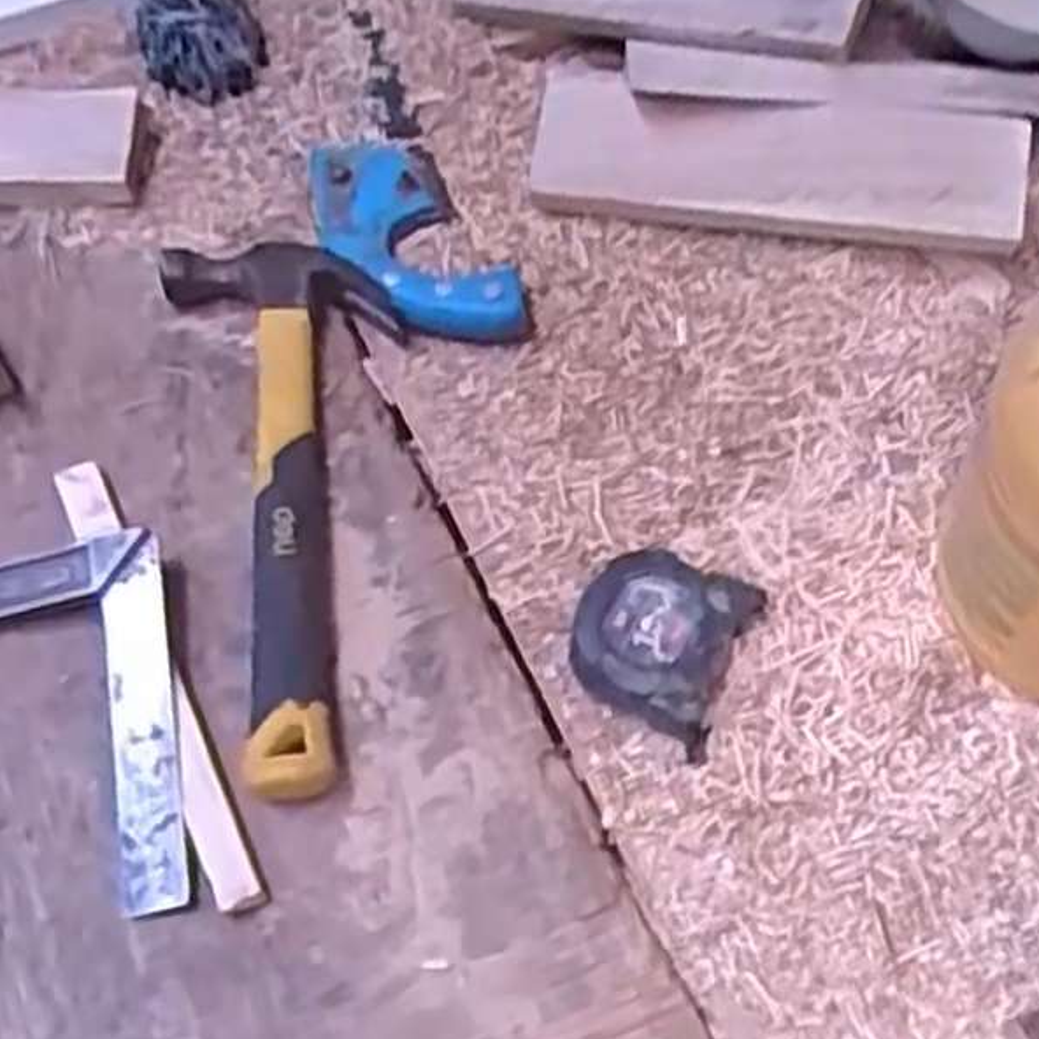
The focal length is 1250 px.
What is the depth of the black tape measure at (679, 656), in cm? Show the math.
Edge pixels: (758, 587), (688, 761)
Real span ≈ 9.4 cm
Apparent span = √((758 − 688)² + (761 − 587)²) = 188 px
Distance from the camera = focal length × real span ÷ apparent span = 1250 × 9.4 ÷ 188 = 62.5 cm
